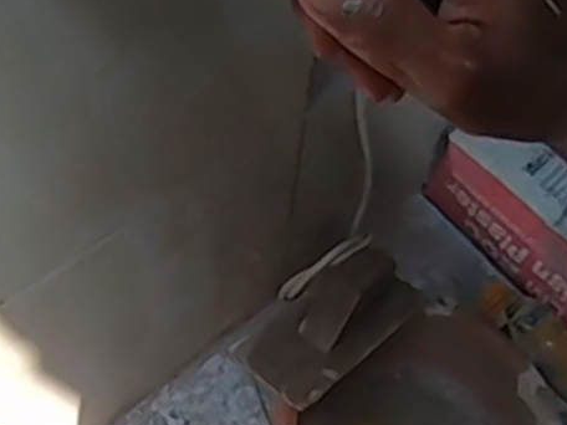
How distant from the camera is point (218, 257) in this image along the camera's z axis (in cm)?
80.8

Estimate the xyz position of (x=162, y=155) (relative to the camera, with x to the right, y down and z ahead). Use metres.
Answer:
(-0.096, -0.044, 0.657)

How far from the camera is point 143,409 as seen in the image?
875mm

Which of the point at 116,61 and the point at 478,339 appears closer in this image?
the point at 116,61

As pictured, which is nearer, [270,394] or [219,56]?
[219,56]

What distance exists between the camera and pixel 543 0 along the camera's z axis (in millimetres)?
302

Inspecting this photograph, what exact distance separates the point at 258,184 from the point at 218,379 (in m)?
0.240

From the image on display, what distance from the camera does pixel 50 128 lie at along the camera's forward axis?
0.536 m

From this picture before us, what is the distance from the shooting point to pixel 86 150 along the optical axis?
57.7cm

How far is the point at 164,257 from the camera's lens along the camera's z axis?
0.741m

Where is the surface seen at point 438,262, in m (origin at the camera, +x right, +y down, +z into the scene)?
(0.182, 0.059, 1.039)

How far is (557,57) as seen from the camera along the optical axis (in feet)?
1.034

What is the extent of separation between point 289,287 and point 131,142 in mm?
330

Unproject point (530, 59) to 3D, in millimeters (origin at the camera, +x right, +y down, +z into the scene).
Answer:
(85, -53, 303)

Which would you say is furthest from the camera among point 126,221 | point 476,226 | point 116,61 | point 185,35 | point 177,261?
point 476,226

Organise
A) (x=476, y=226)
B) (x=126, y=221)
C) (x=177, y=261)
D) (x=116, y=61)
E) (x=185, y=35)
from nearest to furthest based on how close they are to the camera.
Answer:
(x=116, y=61) → (x=185, y=35) → (x=126, y=221) → (x=177, y=261) → (x=476, y=226)

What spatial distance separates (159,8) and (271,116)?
0.172 m

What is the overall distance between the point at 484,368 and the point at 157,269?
30.8cm

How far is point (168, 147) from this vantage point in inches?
25.86

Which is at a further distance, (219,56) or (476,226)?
(476,226)

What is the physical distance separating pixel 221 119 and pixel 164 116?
2.49 inches

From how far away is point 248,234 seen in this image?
821mm

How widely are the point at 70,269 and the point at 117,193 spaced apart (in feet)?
0.230
